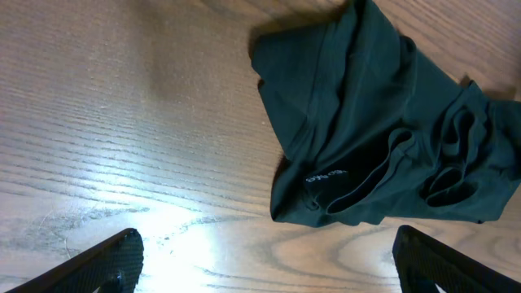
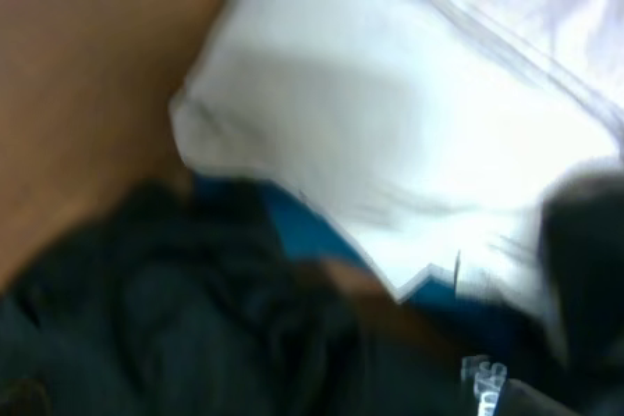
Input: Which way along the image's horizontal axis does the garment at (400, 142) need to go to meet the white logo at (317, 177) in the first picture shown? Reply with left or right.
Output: Left.
